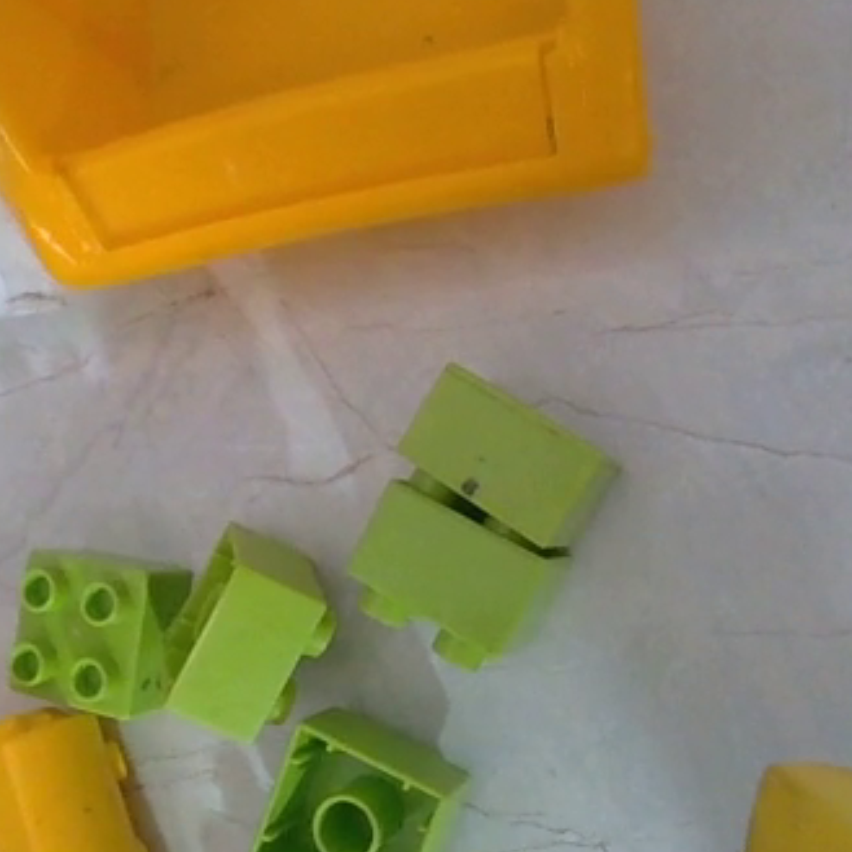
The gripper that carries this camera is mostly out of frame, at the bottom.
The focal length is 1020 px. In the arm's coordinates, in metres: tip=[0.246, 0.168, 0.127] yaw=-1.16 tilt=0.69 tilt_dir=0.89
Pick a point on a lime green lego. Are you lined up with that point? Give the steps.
Lime green lego: at (260, 615)
Going straight down, the gripper lands at: (550, 695)
Offset right in the picture ~ -0.047 m
Offset up in the picture ~ 0.016 m
Picture right, in the arm's axes = (cos(yaw), sin(yaw)) = (cos(-1.16), sin(-1.16)) = (0.399, -0.917)
Picture up, in the arm's axes = (-sin(yaw), cos(yaw)) = (0.917, 0.399)
Move = offset right * picture right + offset up * picture up = -0.047 * (0.399, -0.917) + 0.016 * (0.917, 0.399) = (-0.004, 0.049) m
New position = tip + move = (0.246, 0.168) + (-0.004, 0.049) = (0.242, 0.217) m
Distance to move = sqrt((-0.004)**2 + 0.049**2) = 0.049 m
Lined up (within 0.02 m)? 0.049 >= 0.02, so no
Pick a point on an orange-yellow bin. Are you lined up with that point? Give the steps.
Orange-yellow bin: at (213, 34)
Going straight down, the gripper lands at: (550, 695)
Offset right in the picture ~ -0.069 m
Offset up in the picture ~ 0.149 m
Picture right, in the arm's axes = (cos(yaw), sin(yaw)) = (cos(-1.16), sin(-1.16)) = (0.399, -0.917)
Picture up, in the arm's axes = (-sin(yaw), cos(yaw)) = (0.917, 0.399)
Move = offset right * picture right + offset up * picture up = -0.069 * (0.399, -0.917) + 0.149 * (0.917, 0.399) = (0.109, 0.123) m
New position = tip + move = (0.246, 0.168) + (0.109, 0.123) = (0.355, 0.291) m
Distance to move = sqrt(0.109**2 + 0.123**2) = 0.164 m
Lined up (within 0.02 m)? 0.164 >= 0.02, so no
